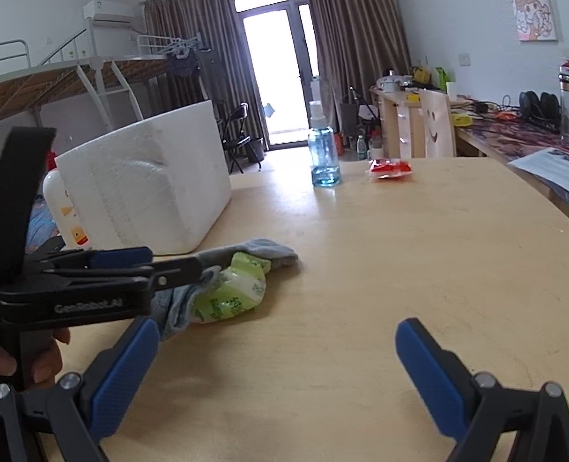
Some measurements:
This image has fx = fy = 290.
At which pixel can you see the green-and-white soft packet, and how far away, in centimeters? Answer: (232, 295), 21 centimetres
